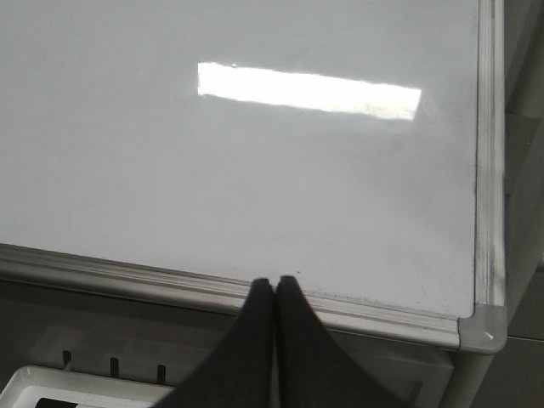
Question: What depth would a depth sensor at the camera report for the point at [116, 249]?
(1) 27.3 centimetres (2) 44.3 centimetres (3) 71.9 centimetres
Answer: (1)

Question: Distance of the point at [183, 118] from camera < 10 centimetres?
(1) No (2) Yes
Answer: (1)

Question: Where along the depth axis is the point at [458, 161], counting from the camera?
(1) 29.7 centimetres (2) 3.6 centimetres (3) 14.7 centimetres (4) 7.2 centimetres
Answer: (1)

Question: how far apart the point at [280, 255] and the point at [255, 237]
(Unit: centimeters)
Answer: 2.1 centimetres.

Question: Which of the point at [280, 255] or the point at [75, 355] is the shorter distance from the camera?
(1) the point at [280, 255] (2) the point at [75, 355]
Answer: (1)

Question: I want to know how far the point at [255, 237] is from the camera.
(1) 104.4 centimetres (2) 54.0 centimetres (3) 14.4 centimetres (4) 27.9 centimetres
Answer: (4)

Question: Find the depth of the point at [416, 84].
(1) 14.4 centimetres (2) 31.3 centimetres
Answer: (2)

